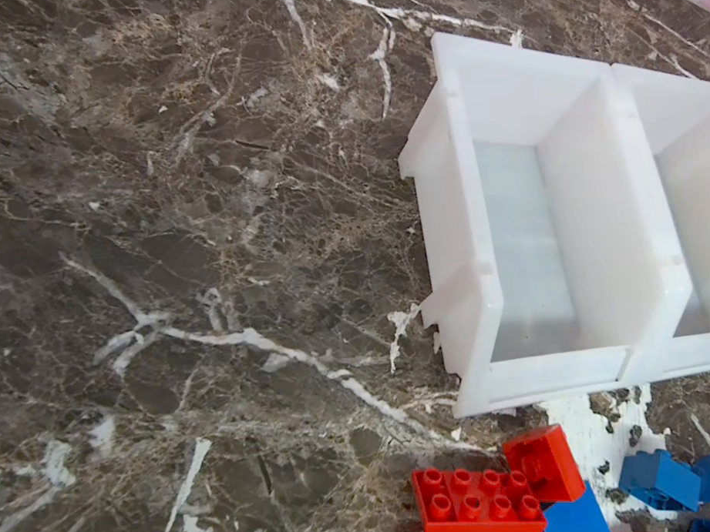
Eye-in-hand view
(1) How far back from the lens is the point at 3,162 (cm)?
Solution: 28.0 centimeters
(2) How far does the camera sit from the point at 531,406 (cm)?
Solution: 29.5 centimeters
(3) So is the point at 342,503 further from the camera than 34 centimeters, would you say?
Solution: no
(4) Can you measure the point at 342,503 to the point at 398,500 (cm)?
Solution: 2.8 centimeters
